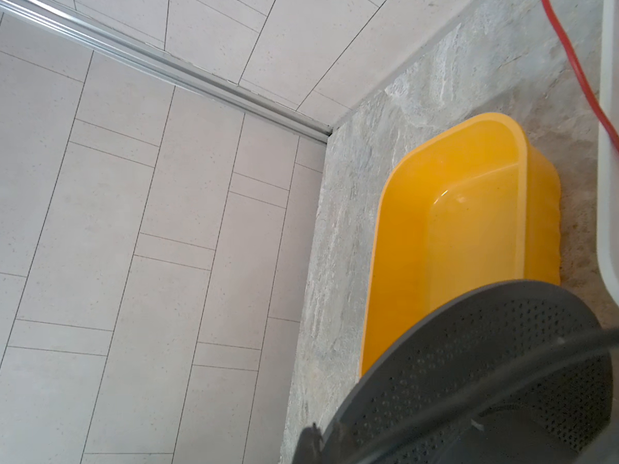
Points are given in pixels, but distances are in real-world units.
> Please determine how far apart pixel (87,147) and pixel (225,174) are. A rough figure will do.
9 inches or so.
> What's the depth of pixel (106,442) in this frame? A rough figure will do.
The camera is 22 inches from pixel (106,442).
> Depth check: which is nearer the camera, pixel (72,374) or pixel (225,174)?
Pixel (72,374) is in front.
> Range to pixel (364,410)? A rough figure will do.
Depth: 5 inches.
